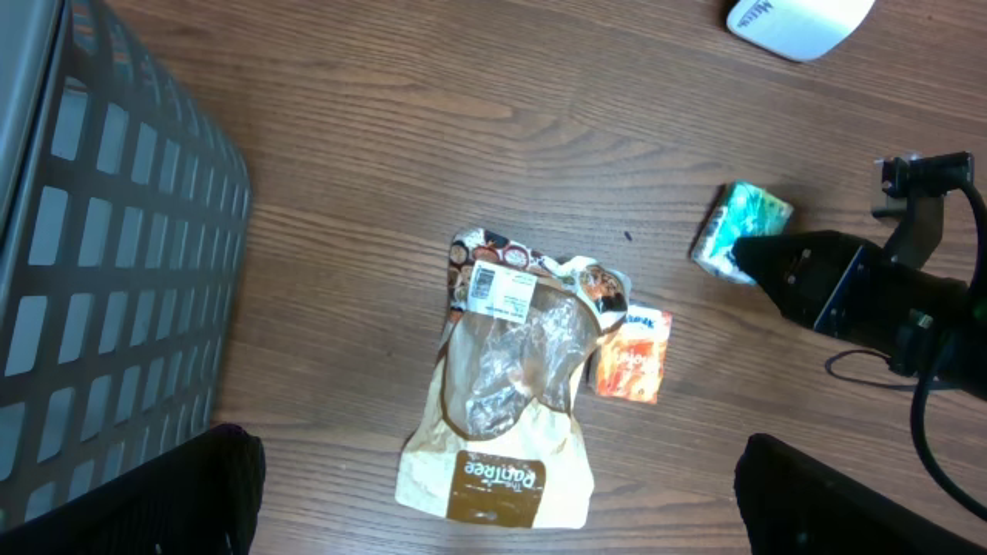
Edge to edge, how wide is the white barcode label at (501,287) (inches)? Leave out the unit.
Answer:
1.8
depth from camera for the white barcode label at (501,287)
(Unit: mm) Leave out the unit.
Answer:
380
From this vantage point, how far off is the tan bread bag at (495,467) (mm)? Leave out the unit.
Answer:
374
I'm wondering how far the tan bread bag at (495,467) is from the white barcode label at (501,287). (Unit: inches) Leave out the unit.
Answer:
5.3
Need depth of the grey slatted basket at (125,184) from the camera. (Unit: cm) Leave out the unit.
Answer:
20.6
